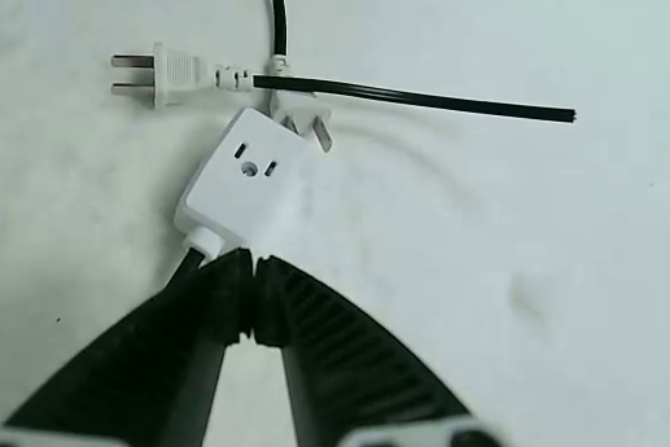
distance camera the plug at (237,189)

From where the picture was taken, the plug at (237,189) is about 8.3 in away.

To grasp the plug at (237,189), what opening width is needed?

For the plug at (237,189), the width is 1.2 in.

